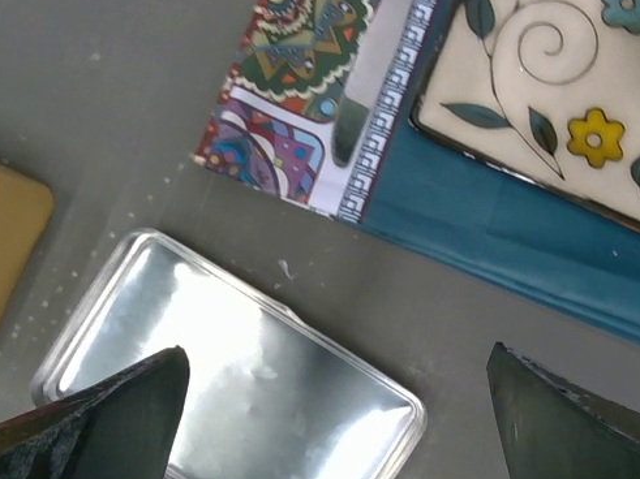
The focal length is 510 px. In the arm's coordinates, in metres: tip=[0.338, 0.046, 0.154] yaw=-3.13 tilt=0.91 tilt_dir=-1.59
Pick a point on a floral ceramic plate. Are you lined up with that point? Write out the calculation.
Floral ceramic plate: at (549, 86)
Where the gripper would land if lowered vertically: (330, 333)
Offset right in the picture ≈ 0.119 m
Offset up in the picture ≈ 0.138 m
Picture right, in the arm's axes = (cos(yaw), sin(yaw)) = (cos(-3.13), sin(-3.13)) = (-1.000, -0.012)
Picture up, in the arm's axes = (-sin(yaw), cos(yaw)) = (0.012, -1.000)
Move = offset right × picture right + offset up × picture up = 0.119 × (-1.000, -0.012) + 0.138 × (0.012, -1.000) = (-0.117, -0.139) m
New position = tip + move = (0.338, 0.046) + (-0.117, -0.139) = (0.221, -0.093) m
Distance to move = √((-0.117)² + (-0.139)²) = 0.182 m
Lined up (within 0.02 m)? 0.182 ≥ 0.02, so no
